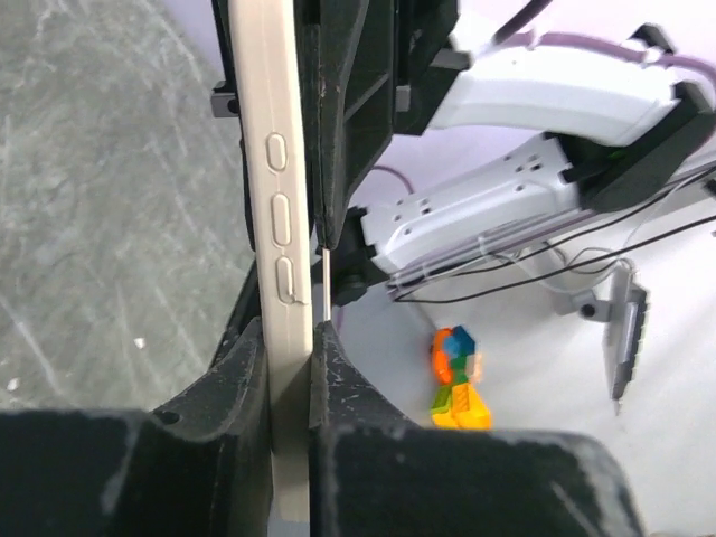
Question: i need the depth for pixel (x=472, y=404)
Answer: roughly 871 millimeters

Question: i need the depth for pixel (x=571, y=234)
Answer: roughly 806 millimeters

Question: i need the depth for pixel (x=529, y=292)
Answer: roughly 1094 millimeters

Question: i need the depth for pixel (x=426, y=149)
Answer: roughly 753 millimeters

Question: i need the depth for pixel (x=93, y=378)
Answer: roughly 342 millimeters

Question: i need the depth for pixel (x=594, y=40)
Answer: roughly 351 millimeters

